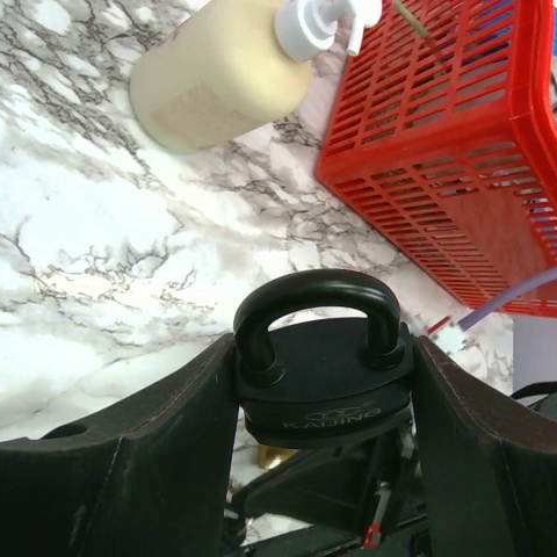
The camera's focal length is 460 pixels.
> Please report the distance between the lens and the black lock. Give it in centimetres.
12.1 cm
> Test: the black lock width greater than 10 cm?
No
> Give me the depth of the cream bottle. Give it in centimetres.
25.9 cm
